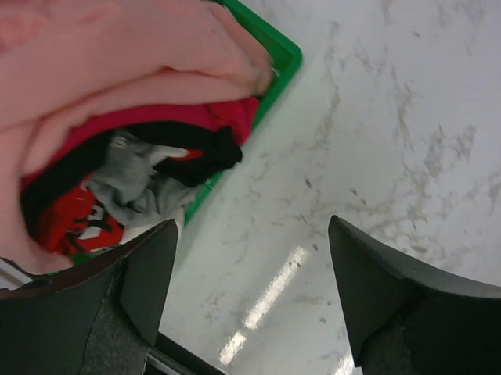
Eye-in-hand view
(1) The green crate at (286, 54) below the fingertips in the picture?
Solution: no
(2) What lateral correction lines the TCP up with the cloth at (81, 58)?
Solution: left by 110 millimeters
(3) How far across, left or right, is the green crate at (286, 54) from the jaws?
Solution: right by 37 millimeters
